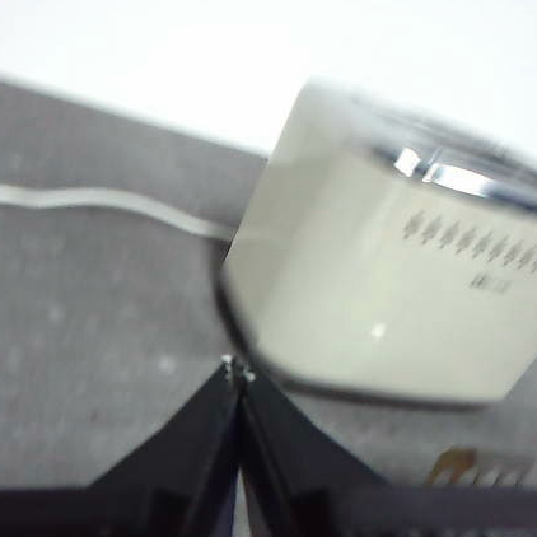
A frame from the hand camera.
Give me the depth of the toaster at pixel (420, 285).
[A] 39.8 inches
[B] 23.7 inches
[C] 66.7 inches
[D] 14.2 inches
[D]

Which way should I jog the tool to line it up with the toaster at pixel (420, 285), left or right?
[A] right
[B] left
[A]

